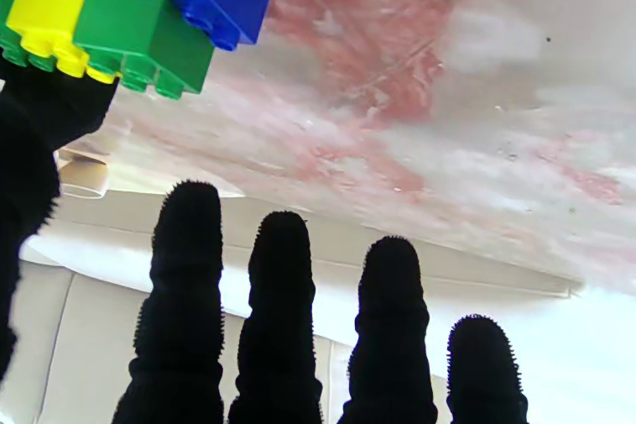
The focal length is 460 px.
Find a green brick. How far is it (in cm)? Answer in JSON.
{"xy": [136, 36], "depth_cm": 13.5}
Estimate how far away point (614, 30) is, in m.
0.12
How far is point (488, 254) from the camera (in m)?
0.41
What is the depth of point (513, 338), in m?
0.42
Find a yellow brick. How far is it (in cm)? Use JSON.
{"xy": [43, 18], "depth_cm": 14.8}
